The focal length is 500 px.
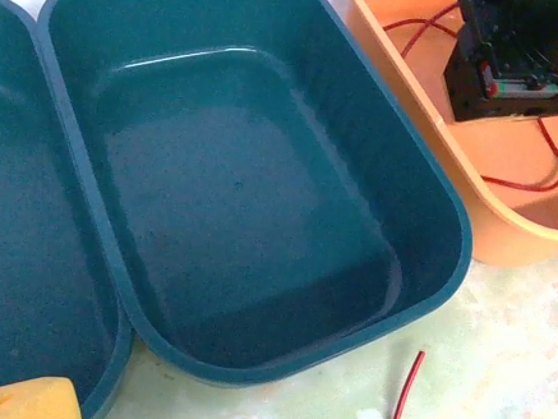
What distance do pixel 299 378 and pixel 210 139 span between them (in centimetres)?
15.4

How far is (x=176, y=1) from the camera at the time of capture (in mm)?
315

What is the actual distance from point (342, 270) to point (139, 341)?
0.114 m

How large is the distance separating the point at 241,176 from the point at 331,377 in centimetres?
12.8

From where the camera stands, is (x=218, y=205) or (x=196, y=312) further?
(x=218, y=205)

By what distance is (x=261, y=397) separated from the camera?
249 millimetres

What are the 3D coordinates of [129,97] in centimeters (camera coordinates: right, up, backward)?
(-9.3, 7.0, -32.4)

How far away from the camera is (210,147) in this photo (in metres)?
0.315

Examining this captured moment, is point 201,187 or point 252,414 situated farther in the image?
point 201,187

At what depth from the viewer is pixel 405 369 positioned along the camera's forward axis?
0.866 ft

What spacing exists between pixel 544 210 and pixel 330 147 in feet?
0.500

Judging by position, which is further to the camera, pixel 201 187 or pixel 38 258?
pixel 201 187

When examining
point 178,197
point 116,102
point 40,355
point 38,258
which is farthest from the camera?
point 116,102

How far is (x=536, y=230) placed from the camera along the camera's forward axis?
0.790 feet

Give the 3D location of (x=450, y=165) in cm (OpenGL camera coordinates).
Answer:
(9.4, 2.4, -26.9)

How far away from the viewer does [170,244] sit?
0.278 metres

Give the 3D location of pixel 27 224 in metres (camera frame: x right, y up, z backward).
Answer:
(-0.133, -0.008, -0.276)

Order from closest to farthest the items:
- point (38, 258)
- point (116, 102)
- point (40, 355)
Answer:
point (40, 355)
point (38, 258)
point (116, 102)

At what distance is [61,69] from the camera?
0.827ft

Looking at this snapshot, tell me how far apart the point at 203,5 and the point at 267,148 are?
100 mm

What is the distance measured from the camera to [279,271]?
27.9cm

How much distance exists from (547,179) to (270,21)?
0.729 ft

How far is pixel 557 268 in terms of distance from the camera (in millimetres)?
309
